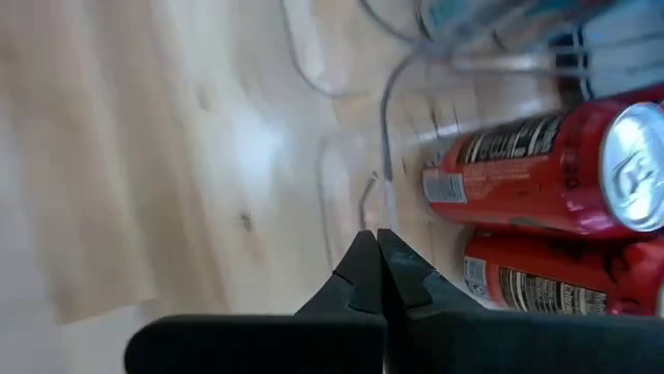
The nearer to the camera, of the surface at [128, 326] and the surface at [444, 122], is the surface at [128, 326].
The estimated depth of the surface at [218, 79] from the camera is 0.198 meters.
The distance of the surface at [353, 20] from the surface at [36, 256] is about 0.227 meters.
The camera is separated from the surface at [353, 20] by 0.232 meters.
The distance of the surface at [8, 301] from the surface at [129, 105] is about 0.110 meters.
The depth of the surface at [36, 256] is 0.165 meters.
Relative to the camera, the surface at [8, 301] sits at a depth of 0.160 meters.
